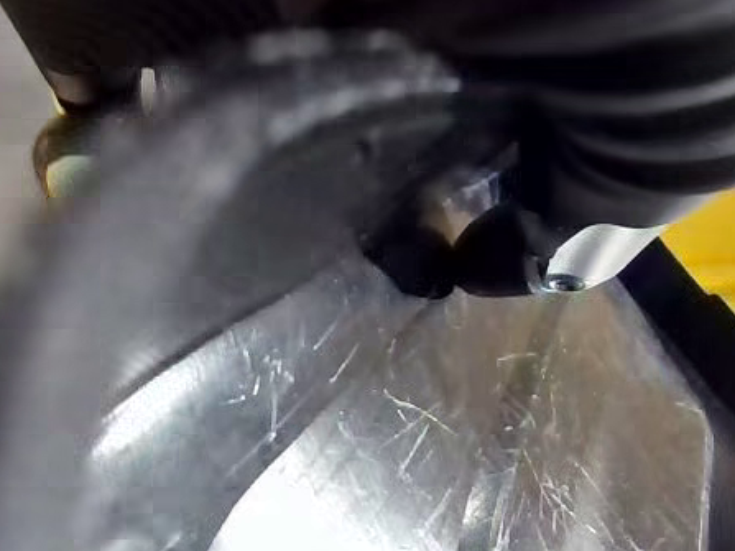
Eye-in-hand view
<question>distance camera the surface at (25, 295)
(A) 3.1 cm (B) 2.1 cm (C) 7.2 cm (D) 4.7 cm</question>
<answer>(C)</answer>
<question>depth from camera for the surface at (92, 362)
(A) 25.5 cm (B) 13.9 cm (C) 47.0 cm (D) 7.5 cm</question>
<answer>(D)</answer>
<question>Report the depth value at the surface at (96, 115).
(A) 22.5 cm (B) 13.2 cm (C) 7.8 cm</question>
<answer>(C)</answer>
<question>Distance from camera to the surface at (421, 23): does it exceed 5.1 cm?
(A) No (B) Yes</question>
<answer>(B)</answer>
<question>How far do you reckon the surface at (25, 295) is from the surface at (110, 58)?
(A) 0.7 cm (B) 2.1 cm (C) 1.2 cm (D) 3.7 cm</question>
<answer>(D)</answer>
